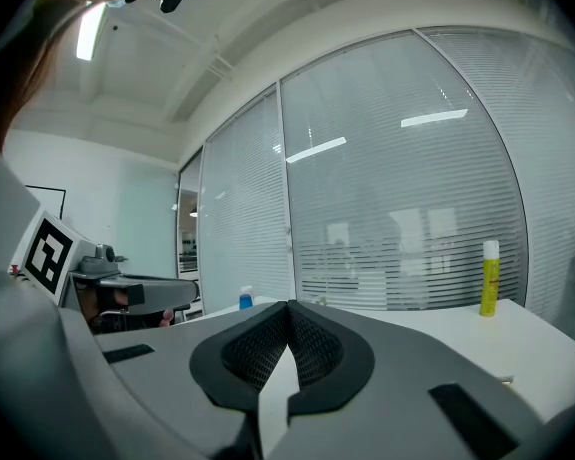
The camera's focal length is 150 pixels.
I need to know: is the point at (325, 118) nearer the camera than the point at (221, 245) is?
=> yes
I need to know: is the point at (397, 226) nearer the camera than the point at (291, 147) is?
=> yes
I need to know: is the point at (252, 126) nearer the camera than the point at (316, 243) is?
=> no
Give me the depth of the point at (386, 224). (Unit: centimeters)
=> approximately 51.3 centimeters
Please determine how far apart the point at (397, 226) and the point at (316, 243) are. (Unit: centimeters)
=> approximately 34.8 centimeters
